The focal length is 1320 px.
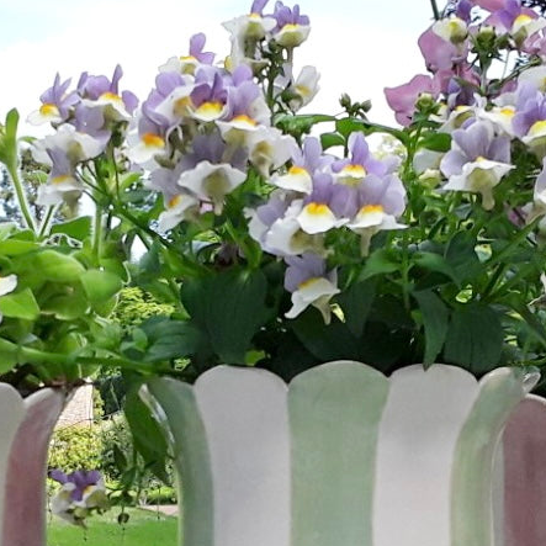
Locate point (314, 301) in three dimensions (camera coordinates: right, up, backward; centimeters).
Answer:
(2, -1, -57)

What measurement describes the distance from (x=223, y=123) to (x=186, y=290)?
0.09 meters

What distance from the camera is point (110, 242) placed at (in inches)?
27.0

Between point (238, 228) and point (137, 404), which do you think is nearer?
point (238, 228)

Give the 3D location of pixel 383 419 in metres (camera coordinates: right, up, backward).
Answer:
(0.05, -0.07, -0.60)

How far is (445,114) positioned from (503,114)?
79mm

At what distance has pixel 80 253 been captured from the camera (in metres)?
0.70

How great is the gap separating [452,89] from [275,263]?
128mm

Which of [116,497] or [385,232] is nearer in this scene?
[385,232]

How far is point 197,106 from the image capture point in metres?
0.55

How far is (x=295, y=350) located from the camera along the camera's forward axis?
23.8 inches

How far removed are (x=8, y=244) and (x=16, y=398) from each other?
8 centimetres

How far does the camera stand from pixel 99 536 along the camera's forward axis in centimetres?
442

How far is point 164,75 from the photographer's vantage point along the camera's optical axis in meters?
0.56

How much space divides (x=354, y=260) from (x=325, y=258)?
1 centimetres

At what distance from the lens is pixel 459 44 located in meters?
0.65

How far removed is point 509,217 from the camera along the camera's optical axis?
0.62 m

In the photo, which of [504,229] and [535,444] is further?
[535,444]

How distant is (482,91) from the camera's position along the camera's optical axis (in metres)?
0.62

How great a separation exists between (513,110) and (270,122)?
105 mm

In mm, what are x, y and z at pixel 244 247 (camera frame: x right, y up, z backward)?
(-13, 12, -594)
